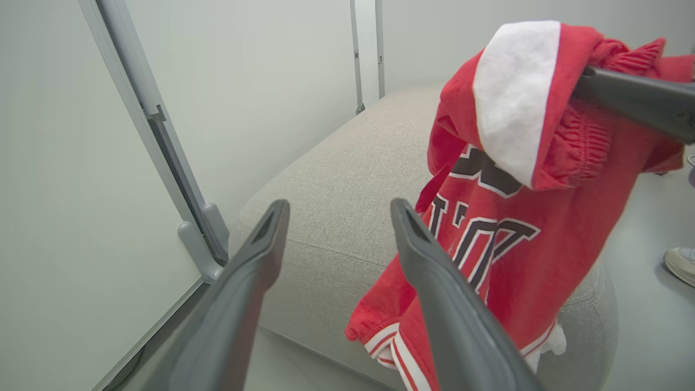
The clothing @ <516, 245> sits 6.5 in from the camera.
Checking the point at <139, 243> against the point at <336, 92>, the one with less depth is the point at <139, 243>.
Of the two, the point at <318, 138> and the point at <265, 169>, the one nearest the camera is the point at <265, 169>.
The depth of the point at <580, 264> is 6.1 in.
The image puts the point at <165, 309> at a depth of 24.7 in.
